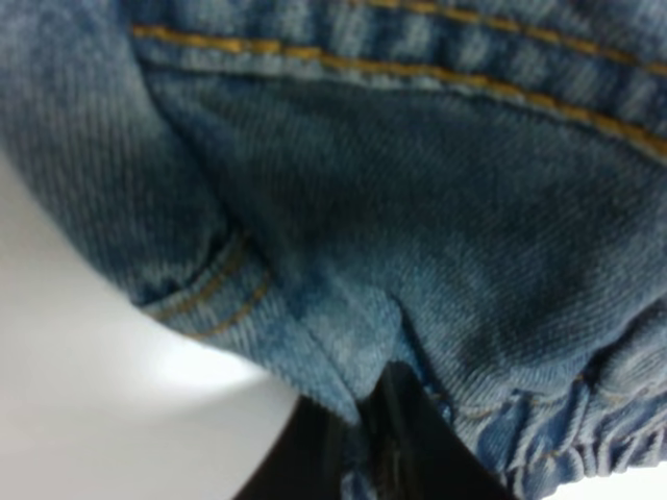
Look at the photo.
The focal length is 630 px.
In the depth comparison of the spot at pixel 79,433 and the spot at pixel 205,191, the closer one is the spot at pixel 205,191.
Going straight from the spot at pixel 220,361 to the spot at pixel 364,121 covers 0.050 metres.
The z-distance from the camera to the spot at pixel 276,461 is 0.085 metres.
In camera coordinates, the spot at pixel 220,361 has a depth of 0.109 metres.
The distance between the lens and the spot at pixel 524,66 is 0.088 metres.
From the lens, the spot at pixel 364,121 is about 0.085 metres away.
From where the picture was taken, the spot at pixel 537,155 is about 0.093 metres away.
Measured in 3D, the distance from the spot at pixel 524,66 to the spot at pixel 79,433 is 0.092 metres.
